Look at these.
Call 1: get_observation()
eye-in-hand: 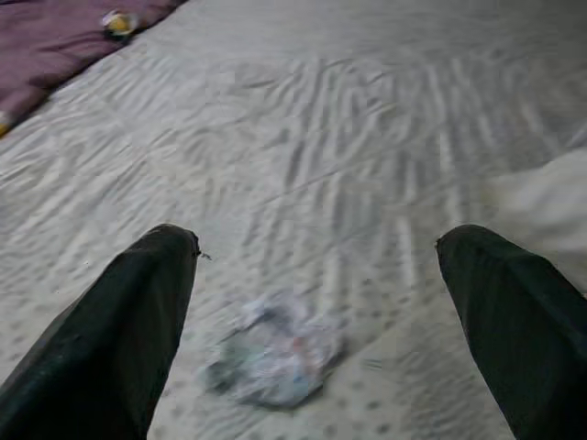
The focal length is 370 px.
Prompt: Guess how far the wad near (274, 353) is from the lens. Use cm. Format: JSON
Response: {"estimate_cm": 27.3}

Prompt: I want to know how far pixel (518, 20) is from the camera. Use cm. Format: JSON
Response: {"estimate_cm": 85.8}

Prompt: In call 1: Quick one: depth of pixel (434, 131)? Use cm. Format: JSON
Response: {"estimate_cm": 53.2}

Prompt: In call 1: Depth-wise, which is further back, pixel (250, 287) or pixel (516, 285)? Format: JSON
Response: {"estimate": "pixel (250, 287)"}

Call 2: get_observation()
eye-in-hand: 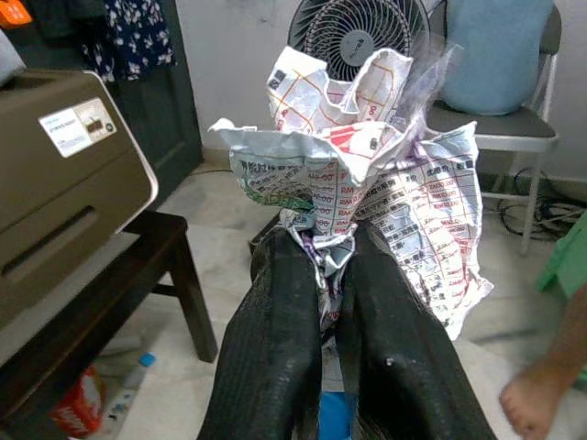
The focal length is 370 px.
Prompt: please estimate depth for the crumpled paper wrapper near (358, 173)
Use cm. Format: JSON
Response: {"estimate_cm": 6.9}

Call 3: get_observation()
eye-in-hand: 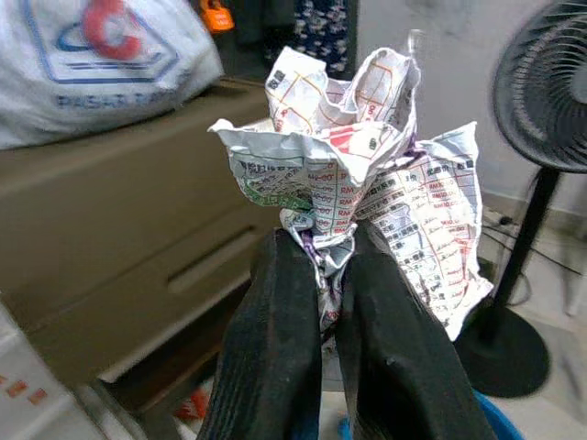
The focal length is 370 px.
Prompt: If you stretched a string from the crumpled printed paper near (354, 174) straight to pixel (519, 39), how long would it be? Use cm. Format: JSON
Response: {"estimate_cm": 61.7}

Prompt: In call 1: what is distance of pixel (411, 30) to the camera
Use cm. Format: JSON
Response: {"estimate_cm": 83.6}

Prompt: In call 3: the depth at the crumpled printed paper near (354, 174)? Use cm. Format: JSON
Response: {"estimate_cm": 7.0}

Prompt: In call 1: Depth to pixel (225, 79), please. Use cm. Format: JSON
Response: {"estimate_cm": 67.5}

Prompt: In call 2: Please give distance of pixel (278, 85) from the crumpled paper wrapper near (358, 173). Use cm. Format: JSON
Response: {"estimate_cm": 3.2}

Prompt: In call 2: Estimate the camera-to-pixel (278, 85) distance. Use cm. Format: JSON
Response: {"estimate_cm": 8.6}

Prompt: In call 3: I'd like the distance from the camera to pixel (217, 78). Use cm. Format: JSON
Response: {"estimate_cm": 52.7}

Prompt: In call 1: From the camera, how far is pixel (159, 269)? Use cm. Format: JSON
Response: {"estimate_cm": 7.4}

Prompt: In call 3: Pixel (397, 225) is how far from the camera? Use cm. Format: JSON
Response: {"estimate_cm": 10.4}

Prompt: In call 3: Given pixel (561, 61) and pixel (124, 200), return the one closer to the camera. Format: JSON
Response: {"estimate": "pixel (124, 200)"}

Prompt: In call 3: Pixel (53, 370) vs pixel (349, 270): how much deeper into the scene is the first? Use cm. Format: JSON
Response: {"estimate_cm": 25.3}

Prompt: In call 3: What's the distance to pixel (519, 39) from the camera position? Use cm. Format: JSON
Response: {"estimate_cm": 53.6}

